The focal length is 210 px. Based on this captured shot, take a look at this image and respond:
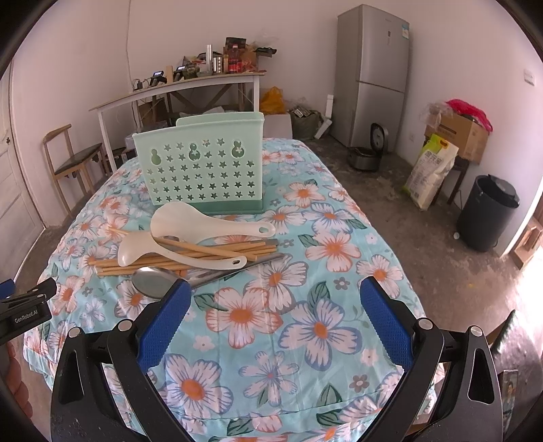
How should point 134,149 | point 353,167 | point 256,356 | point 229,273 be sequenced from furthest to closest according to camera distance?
1. point 353,167
2. point 134,149
3. point 229,273
4. point 256,356

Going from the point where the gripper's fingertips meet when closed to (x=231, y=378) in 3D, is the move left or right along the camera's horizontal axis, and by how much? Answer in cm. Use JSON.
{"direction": "left", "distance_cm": 3.9}

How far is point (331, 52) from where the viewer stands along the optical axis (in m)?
1.716

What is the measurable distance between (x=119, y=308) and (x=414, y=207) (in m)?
1.594

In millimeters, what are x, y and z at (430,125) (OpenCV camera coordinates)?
(1141, -732, 1111)

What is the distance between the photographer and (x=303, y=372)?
0.142 meters

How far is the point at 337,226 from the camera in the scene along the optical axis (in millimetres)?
285

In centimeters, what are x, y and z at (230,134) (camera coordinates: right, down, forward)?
(-5.8, -11.2, 23.9)

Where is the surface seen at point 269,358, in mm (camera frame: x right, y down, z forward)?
(-7, 115, 152)

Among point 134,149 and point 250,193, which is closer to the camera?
point 250,193

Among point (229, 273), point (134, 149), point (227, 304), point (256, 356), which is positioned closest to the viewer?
point (256, 356)

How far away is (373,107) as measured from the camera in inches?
65.55

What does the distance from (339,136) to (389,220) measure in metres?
1.344

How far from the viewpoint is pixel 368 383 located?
130 millimetres

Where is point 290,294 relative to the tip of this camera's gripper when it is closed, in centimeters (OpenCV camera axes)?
(1.2, 3.6, 7.8)

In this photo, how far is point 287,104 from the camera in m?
2.069

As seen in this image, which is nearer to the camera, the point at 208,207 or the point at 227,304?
the point at 227,304

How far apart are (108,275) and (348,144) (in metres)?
2.179

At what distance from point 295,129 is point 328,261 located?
6.657 ft

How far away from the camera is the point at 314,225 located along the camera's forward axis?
288mm

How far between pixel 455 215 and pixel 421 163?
52.5 cm

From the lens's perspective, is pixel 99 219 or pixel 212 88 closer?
pixel 99 219

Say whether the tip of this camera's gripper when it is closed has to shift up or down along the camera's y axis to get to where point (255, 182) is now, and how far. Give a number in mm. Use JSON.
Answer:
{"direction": "up", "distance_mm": 95}

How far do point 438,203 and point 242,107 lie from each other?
1.889m

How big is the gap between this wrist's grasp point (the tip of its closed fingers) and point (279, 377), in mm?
90

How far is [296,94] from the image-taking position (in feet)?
6.597

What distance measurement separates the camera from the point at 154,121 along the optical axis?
5.159 feet
